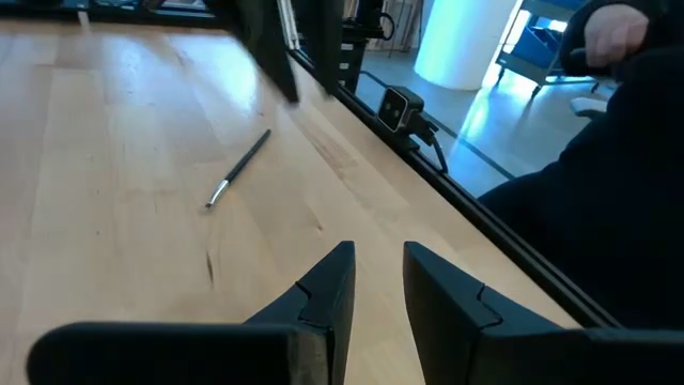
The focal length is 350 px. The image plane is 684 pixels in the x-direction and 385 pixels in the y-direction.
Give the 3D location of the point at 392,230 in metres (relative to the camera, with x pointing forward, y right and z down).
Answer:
(0.298, 0.041, 0.030)

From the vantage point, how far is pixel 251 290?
0.736 ft

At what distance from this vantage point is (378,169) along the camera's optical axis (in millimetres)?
373

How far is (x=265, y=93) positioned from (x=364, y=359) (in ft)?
1.23

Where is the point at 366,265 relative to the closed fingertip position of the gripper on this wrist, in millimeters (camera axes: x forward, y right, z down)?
(150, 5, 33)

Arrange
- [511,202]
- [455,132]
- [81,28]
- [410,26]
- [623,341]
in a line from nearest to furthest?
[623,341], [511,202], [81,28], [455,132], [410,26]

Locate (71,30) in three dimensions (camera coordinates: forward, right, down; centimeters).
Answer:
(51.3, -41.1, -24.8)

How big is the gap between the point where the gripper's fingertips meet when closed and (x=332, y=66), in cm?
11.9

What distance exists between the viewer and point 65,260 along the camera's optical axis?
0.22m

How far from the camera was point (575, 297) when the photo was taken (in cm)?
27.4

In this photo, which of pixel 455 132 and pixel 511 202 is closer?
pixel 511 202

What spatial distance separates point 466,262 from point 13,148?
1.279 feet

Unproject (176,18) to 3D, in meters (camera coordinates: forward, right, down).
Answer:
(0.621, -0.305, -0.321)

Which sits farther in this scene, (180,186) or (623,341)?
(180,186)

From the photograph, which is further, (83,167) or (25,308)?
(83,167)

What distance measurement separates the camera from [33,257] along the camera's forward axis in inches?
8.40

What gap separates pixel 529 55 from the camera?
11.559 feet

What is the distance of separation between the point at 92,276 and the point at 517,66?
419.0 centimetres

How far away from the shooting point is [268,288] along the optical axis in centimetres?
22.8

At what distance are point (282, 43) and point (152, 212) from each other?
0.560 feet

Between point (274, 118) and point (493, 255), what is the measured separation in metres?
0.28

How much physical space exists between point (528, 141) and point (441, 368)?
3.08 m

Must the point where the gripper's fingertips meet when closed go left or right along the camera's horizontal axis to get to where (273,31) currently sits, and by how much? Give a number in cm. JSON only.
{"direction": "left", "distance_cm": 4.5}

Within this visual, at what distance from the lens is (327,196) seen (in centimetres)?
31.7

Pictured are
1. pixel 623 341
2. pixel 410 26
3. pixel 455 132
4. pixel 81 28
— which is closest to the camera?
pixel 623 341

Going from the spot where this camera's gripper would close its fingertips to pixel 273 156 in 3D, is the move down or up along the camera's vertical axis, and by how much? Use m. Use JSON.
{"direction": "up", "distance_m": 0.059}

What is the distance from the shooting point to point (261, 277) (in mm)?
234
